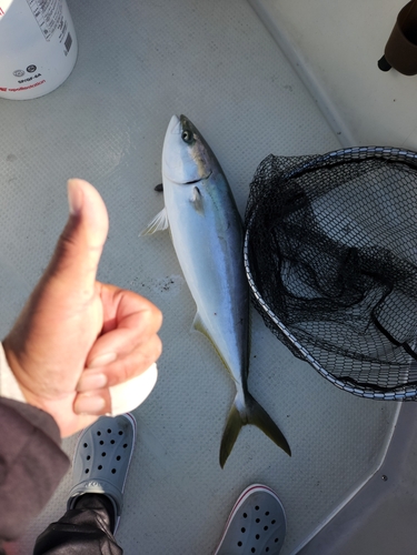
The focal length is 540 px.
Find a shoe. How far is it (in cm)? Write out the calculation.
Pixel: (103, 461)
Endpoints: (113, 533), (116, 416)
Apparent span = √((116 - 113)² + (533 - 416)²) = 117 px
Actual span ≈ 19.8 cm
Distance from the camera = focal length · actual span / apparent span = 540 · 19.8 / 117 = 91.4 cm
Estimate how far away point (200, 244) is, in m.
0.894
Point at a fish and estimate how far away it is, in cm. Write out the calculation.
Pixel: (210, 265)
Endpoints: (174, 115), (287, 452)
Apparent span = √((287 - 174)² + (452 - 115)²) = 355 px
Actual span ≈ 59.0 cm
Distance from the camera = focal length · actual span / apparent span = 540 · 59.0 / 355 = 89.7 cm
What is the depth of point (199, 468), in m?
0.915
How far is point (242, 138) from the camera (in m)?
1.007
